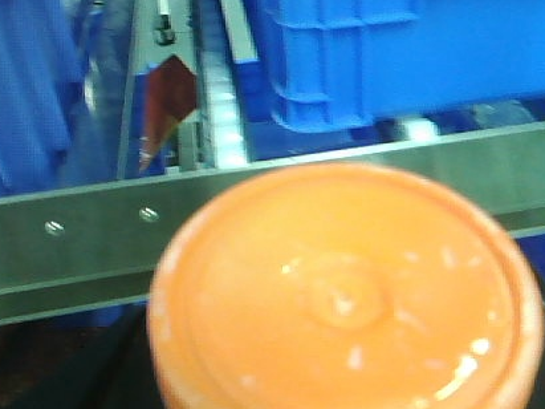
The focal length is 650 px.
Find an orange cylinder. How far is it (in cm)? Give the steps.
Pixel: (348, 318)
Opposite edges: (150, 335), (541, 335)
Apparent size = 541 - 150 = 391 px
Actual size: about 5.0 cm
Depth = focal length * actual size / apparent size = 650 * 5.0 / 391 = 8.3 cm
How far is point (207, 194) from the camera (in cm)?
42.5
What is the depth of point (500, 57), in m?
0.495
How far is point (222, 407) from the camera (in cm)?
7.5
